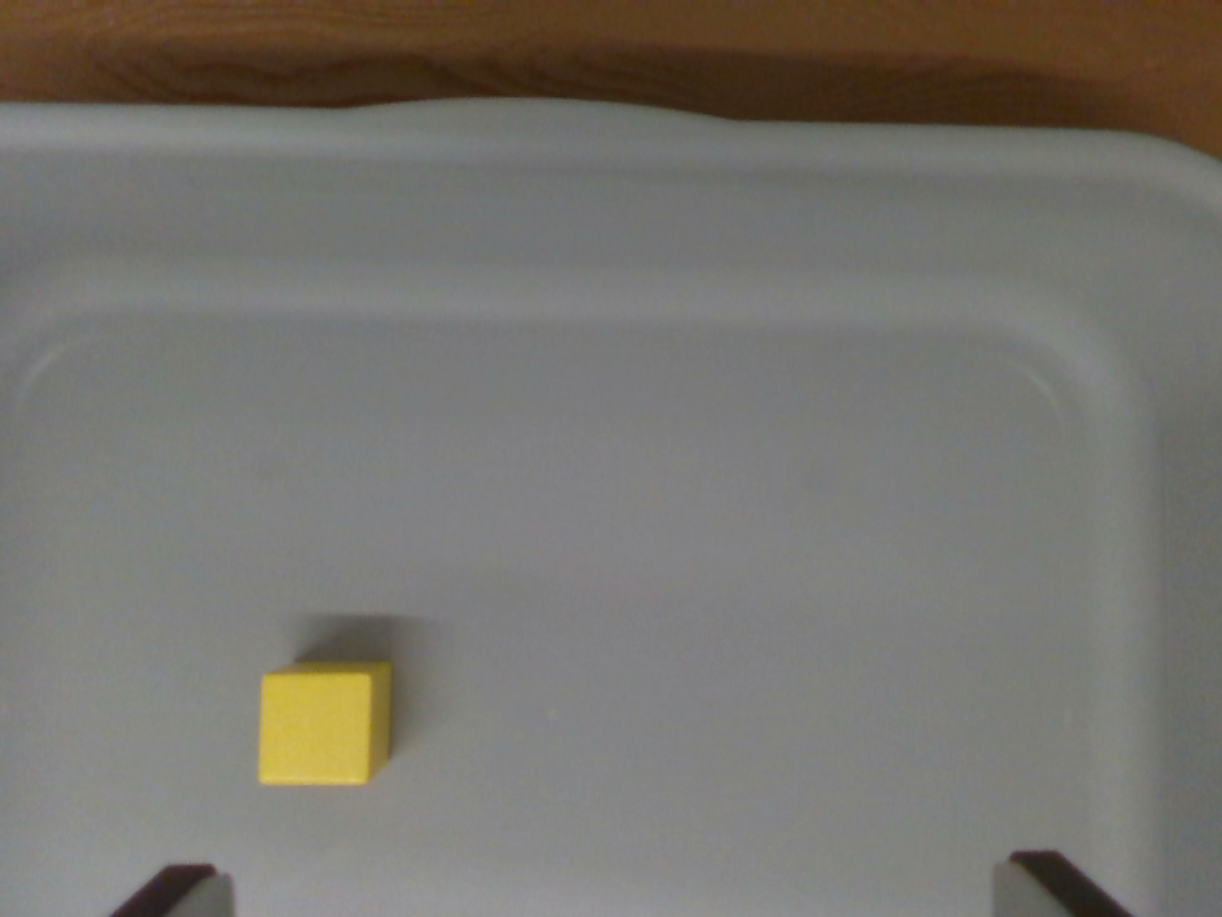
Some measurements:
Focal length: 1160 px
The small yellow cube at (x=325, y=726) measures 0.05 m across.
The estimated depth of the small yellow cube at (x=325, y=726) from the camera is 0.46 m.
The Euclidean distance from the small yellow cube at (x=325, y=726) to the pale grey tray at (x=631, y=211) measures 0.25 m.
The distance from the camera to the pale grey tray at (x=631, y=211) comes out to 0.51 m.
